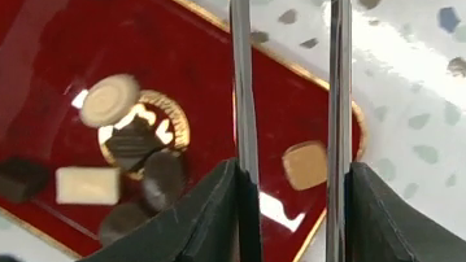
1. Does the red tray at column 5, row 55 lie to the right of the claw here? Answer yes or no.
no
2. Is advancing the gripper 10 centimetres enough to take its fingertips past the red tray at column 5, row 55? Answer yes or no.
no
